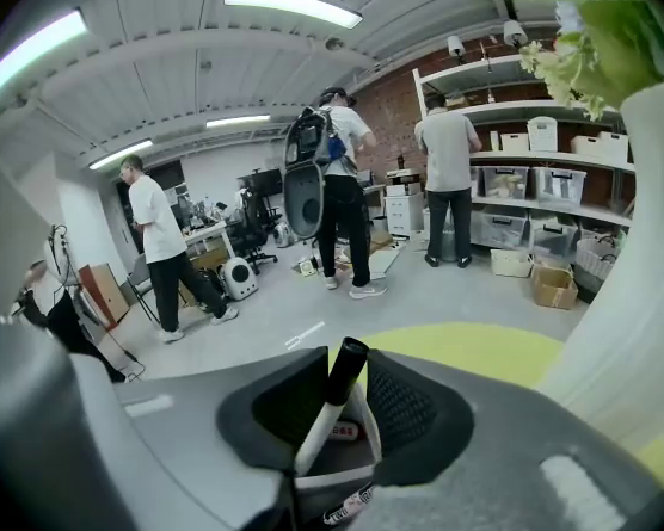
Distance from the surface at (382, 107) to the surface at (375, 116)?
distance from the surface at (375, 116) to the surface at (382, 107) is roughly 18.3 cm
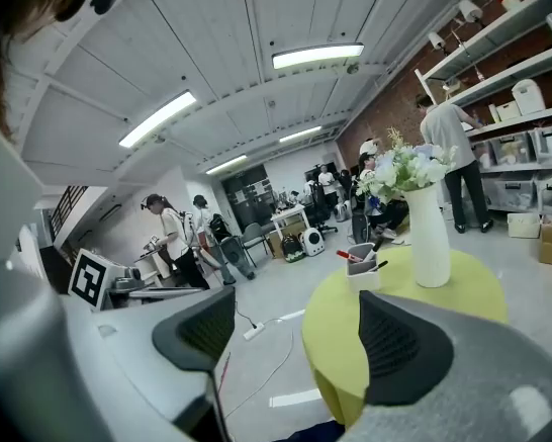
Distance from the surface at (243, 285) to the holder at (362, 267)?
distance from the holder at (362, 267) to the surface at (243, 285) is roughly 217.4 cm
